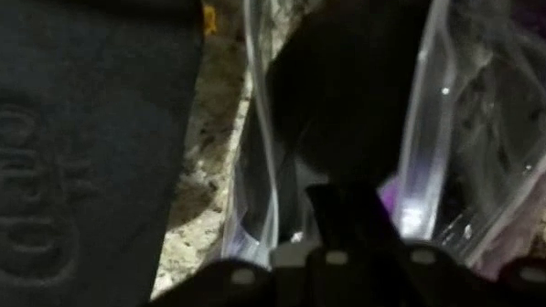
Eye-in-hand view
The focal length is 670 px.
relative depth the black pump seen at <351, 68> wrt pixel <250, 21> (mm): -31
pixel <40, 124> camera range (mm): 163
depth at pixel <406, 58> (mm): 182
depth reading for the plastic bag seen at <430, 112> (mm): 179
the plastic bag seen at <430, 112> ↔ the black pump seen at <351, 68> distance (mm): 25
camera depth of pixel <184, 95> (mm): 171
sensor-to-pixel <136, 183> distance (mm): 180
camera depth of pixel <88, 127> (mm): 167
